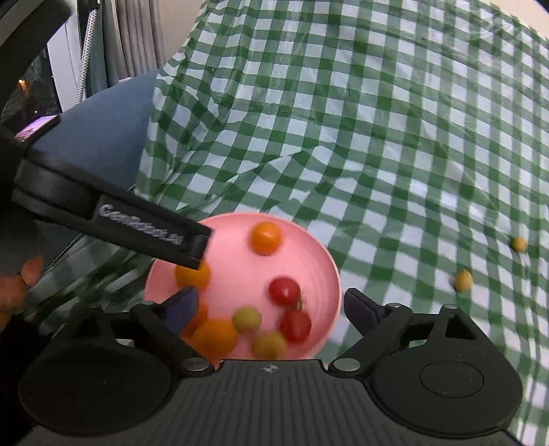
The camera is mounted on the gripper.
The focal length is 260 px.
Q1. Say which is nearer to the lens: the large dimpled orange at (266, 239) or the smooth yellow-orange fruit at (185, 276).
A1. the smooth yellow-orange fruit

